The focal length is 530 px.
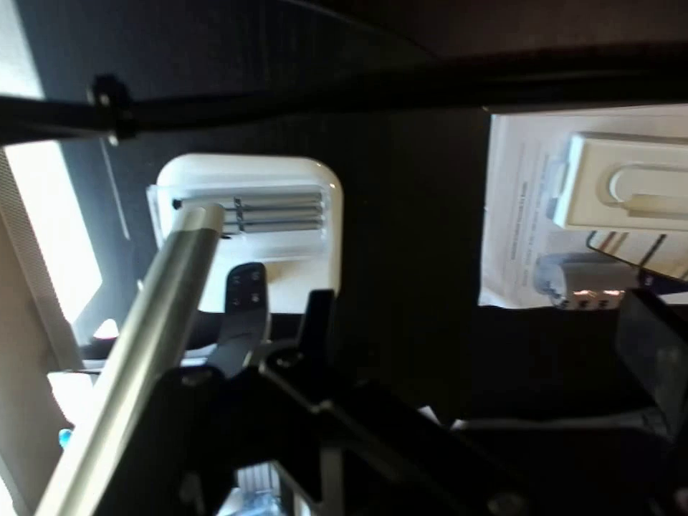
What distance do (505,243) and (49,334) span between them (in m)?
0.512

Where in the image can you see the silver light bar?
(150, 336)

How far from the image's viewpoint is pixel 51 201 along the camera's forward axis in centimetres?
53.8

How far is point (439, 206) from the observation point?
53.2 cm

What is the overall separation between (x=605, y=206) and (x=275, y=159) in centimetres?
33.0

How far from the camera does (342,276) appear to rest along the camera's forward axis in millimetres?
573

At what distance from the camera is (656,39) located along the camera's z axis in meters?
0.453

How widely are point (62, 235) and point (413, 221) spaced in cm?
35.6

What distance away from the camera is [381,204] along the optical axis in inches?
20.96

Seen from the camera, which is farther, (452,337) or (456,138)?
(452,337)

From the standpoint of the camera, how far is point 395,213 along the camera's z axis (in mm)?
537

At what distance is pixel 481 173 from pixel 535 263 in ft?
0.409

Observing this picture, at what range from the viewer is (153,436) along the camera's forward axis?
0.094 m

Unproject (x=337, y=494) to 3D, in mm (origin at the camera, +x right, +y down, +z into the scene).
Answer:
(-1, 45, 100)

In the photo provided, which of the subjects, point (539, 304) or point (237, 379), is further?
point (539, 304)

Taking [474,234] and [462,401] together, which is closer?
[474,234]

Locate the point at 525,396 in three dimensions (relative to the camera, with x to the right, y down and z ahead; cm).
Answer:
(23.2, 17.7, 65.5)

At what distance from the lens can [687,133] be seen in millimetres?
492
